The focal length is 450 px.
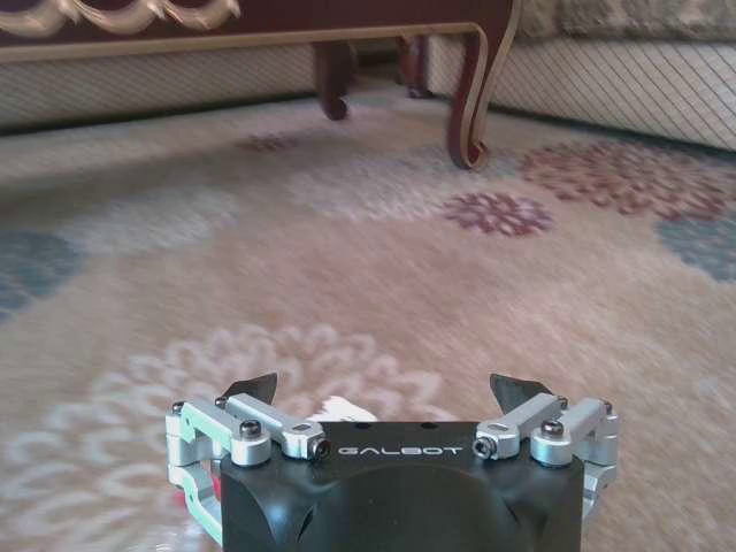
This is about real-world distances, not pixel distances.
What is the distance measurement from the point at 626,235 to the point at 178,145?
1.229m

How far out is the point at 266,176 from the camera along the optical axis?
108.7 centimetres

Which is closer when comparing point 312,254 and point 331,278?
point 331,278

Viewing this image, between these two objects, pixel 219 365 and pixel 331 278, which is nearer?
pixel 219 365

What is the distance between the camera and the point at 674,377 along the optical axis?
1.565 ft

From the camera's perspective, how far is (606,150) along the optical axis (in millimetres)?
1213

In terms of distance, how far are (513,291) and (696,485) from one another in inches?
12.14

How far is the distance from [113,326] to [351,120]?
1.224m

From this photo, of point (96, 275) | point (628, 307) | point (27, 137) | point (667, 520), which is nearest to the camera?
point (667, 520)

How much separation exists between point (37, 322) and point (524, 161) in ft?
3.503

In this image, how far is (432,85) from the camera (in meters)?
1.830

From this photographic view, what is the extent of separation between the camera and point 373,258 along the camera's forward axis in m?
0.725

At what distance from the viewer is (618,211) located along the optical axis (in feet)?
2.815

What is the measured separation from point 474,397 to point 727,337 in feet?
1.084

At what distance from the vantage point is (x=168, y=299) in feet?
2.089

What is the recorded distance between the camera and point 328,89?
1.547m

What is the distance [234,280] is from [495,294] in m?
0.380

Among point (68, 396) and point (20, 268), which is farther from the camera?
point (20, 268)

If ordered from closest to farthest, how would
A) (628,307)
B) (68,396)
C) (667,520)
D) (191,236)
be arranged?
(667,520)
(68,396)
(628,307)
(191,236)

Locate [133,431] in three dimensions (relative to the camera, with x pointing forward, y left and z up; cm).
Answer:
(43.6, 22.3, -15.0)

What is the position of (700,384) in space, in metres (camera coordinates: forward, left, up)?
(0.468, -0.355, -0.112)

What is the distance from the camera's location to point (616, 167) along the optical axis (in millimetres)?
1085

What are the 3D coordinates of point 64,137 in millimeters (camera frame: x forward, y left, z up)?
(1503, 1002, 476)
